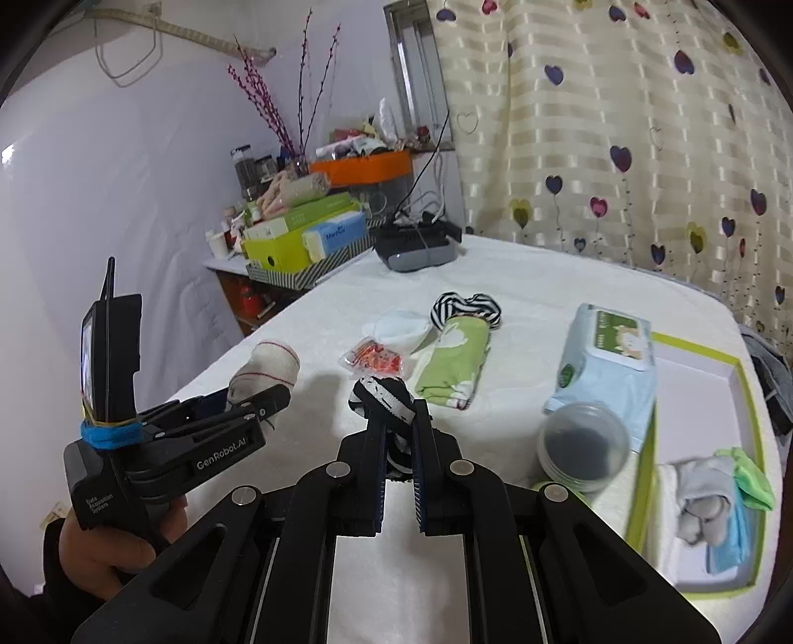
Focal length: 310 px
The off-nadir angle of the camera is 56°.
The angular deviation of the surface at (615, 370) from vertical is 60°.
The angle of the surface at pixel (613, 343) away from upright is 84°.
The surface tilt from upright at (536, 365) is 90°.
